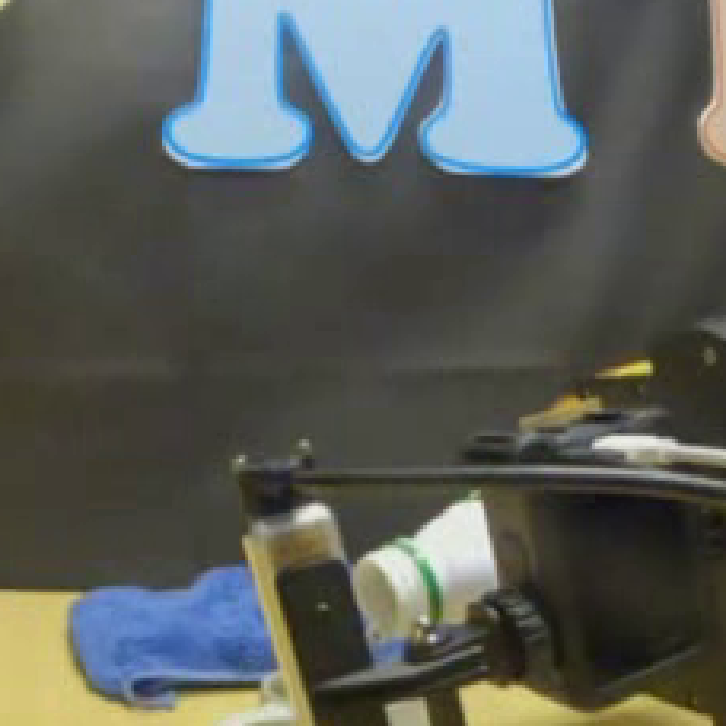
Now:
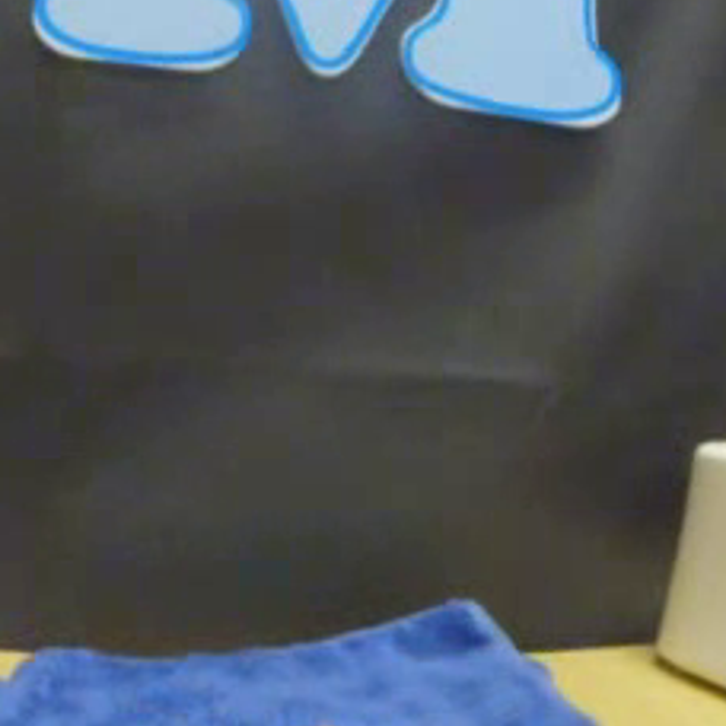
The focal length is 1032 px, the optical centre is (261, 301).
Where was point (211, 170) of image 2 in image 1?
[298, 236]
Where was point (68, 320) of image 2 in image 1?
[213, 346]
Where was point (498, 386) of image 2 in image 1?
[521, 370]
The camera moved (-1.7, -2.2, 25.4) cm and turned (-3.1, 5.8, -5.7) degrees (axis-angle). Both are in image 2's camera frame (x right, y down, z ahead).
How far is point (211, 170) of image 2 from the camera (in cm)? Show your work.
Match in image 1: (298, 236)
Lens distortion: too large to triangulate
Estimated depth ~ 56.1 cm
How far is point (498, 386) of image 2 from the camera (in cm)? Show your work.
Match in image 1: (521, 370)
Lens distortion: too large to triangulate
Estimated depth ~ 60.9 cm
